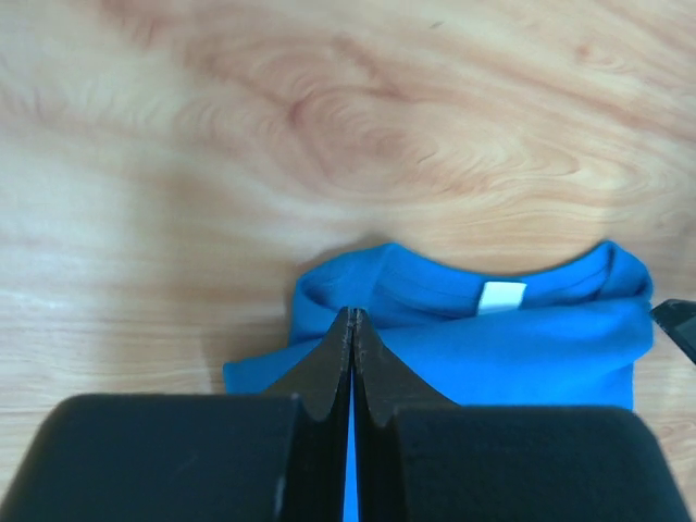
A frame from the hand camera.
1. What is the depth value of the surface at (644,232) in centimetres?
25.1 cm
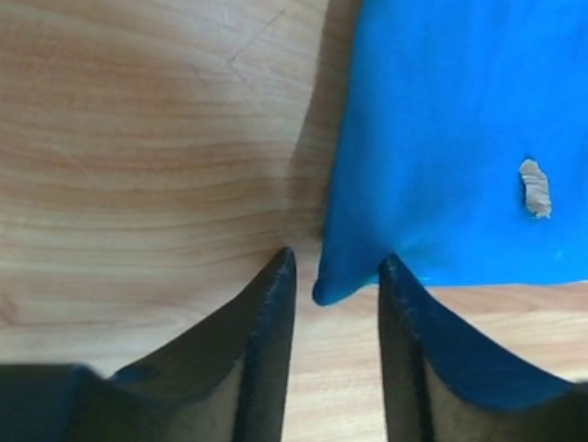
2. What is the depth value of the surface at (289,226) in centimetres?
14.8 cm
